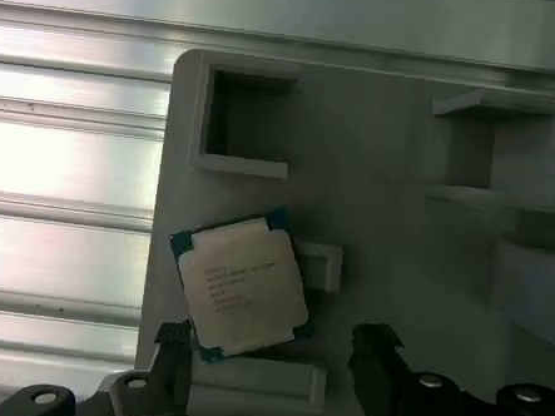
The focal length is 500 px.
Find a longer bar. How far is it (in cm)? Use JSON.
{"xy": [257, 381], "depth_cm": 19.0}
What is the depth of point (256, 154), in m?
0.201
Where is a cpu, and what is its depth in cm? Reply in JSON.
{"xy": [238, 285], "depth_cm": 18.5}
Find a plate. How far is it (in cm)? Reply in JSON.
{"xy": [382, 221], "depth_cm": 20.1}
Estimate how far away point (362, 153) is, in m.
0.201
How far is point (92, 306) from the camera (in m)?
0.206
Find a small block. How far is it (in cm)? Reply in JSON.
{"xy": [320, 268], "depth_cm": 18.9}
